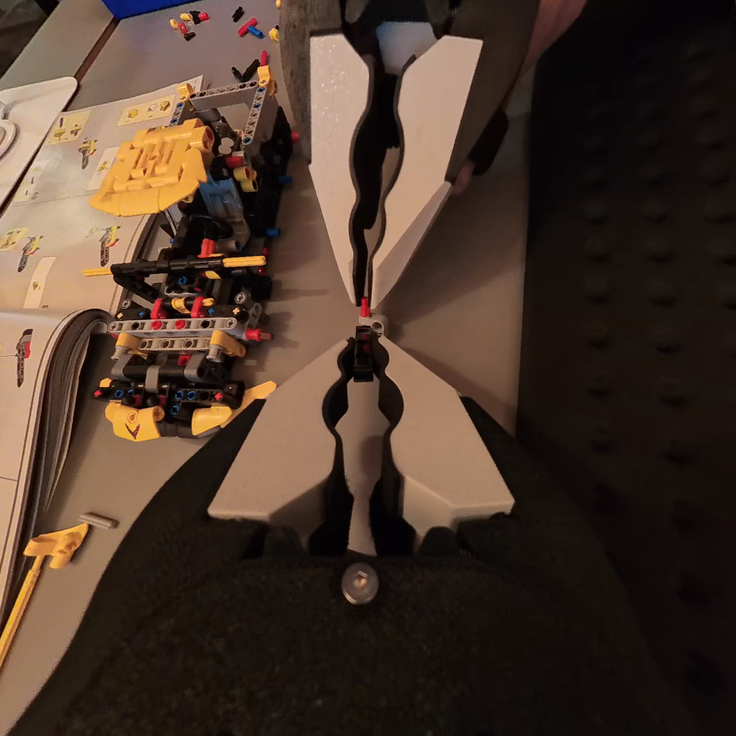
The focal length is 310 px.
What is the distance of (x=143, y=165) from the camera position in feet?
0.549

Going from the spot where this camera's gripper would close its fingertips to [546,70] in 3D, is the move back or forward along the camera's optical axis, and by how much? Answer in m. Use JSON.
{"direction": "forward", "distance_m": 0.044}

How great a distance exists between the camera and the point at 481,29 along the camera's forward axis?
3.94 inches

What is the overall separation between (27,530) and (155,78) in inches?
17.07

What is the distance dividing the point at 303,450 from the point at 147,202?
6.39 inches

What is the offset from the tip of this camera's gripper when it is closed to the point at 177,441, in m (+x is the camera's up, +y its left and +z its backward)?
(-0.058, 0.113, -0.031)

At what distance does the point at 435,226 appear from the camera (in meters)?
0.192

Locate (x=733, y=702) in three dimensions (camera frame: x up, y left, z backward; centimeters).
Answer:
(-9.7, -10.6, -9.0)

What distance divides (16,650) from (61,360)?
15.7cm

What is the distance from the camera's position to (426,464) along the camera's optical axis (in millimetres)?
74

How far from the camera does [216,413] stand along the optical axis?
16.5cm

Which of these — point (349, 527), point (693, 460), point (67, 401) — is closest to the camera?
point (693, 460)

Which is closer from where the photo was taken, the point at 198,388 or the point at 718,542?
the point at 718,542

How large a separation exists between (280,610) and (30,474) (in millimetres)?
224

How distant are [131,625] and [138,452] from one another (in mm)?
172

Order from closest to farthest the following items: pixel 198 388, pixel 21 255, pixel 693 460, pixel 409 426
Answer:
pixel 409 426
pixel 693 460
pixel 198 388
pixel 21 255

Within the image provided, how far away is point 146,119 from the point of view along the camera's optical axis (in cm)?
30.4

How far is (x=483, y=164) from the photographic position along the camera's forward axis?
0.142 m

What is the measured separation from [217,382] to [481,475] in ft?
0.503

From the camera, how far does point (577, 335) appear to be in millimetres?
134

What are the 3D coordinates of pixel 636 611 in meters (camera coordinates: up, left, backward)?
(-0.079, -0.088, -0.101)

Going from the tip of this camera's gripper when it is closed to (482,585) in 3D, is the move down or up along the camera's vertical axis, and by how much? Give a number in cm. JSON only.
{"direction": "down", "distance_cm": 4.9}

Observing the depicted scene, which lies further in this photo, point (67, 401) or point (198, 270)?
point (67, 401)

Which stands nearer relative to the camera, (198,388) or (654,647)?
(654,647)

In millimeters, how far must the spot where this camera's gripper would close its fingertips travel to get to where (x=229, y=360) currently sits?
92

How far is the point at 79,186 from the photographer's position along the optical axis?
291 millimetres

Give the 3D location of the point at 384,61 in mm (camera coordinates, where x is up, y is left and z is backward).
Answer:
(127, -7, -128)
